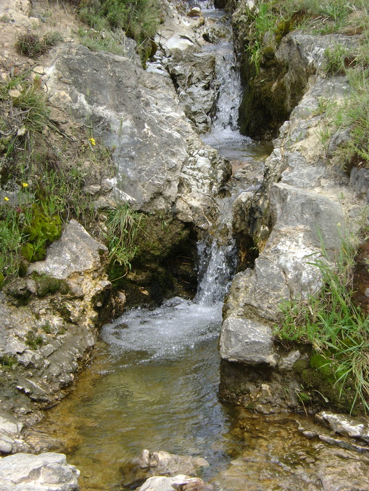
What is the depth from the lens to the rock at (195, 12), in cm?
1015.6
